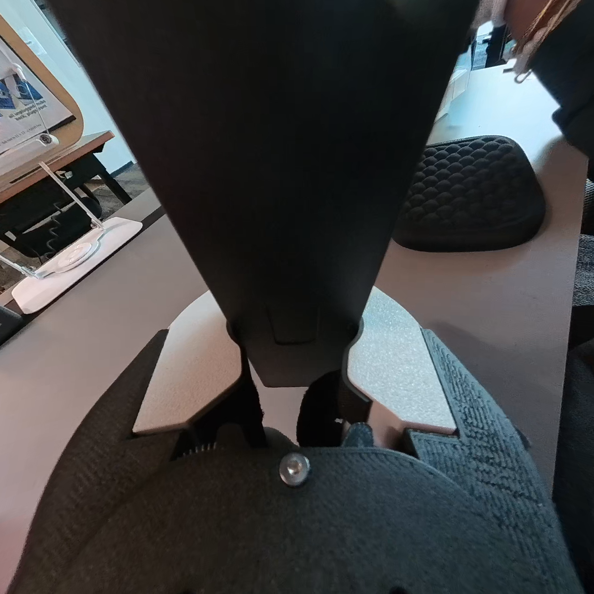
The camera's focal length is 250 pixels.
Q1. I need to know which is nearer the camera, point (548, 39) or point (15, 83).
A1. point (548, 39)

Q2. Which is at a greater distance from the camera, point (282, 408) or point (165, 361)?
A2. point (282, 408)

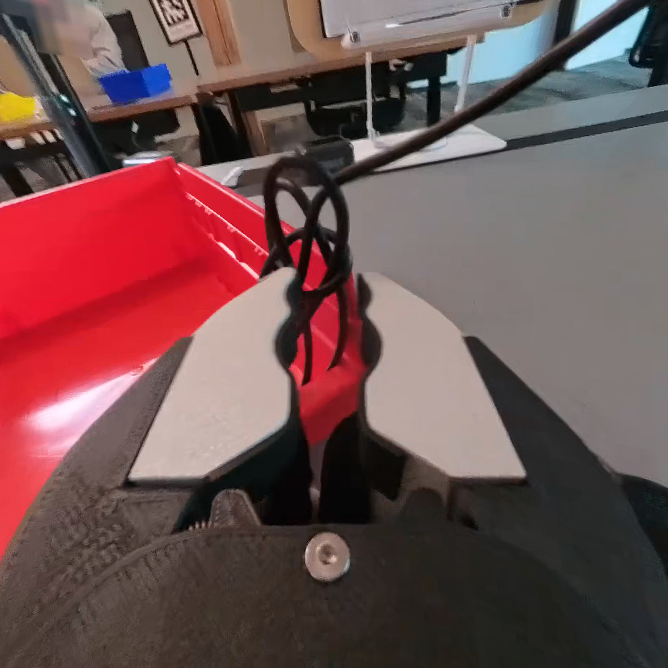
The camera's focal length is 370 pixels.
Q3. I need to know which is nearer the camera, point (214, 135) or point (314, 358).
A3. point (314, 358)

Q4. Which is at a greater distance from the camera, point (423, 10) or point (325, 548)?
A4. point (423, 10)

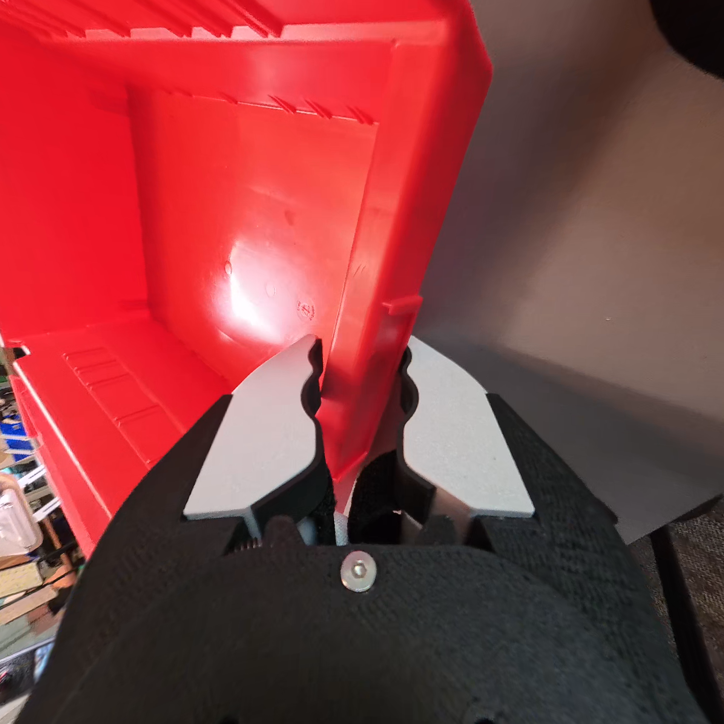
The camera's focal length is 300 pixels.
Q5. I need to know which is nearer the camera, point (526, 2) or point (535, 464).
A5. point (535, 464)

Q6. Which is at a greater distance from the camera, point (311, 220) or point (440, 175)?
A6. point (311, 220)

